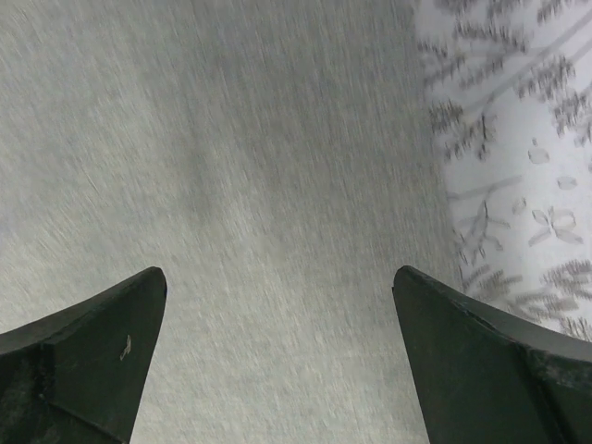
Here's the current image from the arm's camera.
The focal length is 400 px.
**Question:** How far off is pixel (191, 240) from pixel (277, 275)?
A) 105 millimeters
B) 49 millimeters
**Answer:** B

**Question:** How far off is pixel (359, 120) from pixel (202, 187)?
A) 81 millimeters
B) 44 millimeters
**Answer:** A

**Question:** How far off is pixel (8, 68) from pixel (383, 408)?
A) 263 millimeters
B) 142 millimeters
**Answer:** A

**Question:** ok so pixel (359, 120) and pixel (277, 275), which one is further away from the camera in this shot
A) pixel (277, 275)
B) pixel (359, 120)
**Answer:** A

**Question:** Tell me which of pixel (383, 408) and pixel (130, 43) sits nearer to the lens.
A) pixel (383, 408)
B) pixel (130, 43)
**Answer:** B

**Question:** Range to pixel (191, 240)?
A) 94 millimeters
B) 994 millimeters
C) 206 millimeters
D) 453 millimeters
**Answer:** C

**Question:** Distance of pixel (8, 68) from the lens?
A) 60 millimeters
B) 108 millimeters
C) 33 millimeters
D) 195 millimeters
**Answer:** D

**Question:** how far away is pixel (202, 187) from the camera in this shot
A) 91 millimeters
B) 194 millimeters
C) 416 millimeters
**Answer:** B

